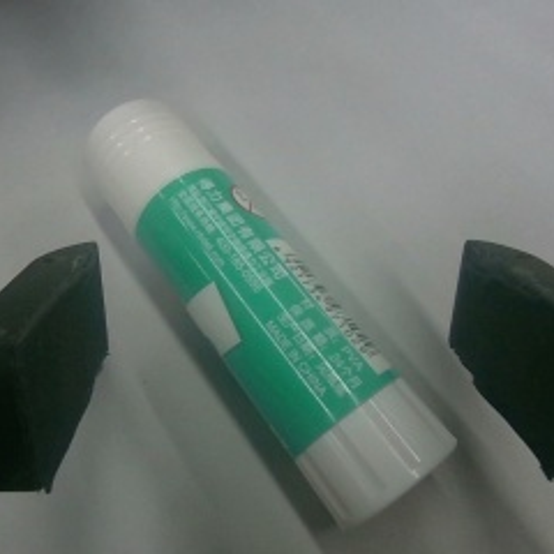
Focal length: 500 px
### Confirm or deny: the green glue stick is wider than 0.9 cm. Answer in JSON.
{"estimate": true}

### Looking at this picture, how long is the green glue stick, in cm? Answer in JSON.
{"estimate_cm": 9.2}

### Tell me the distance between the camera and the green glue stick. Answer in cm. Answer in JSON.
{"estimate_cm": 7.9}

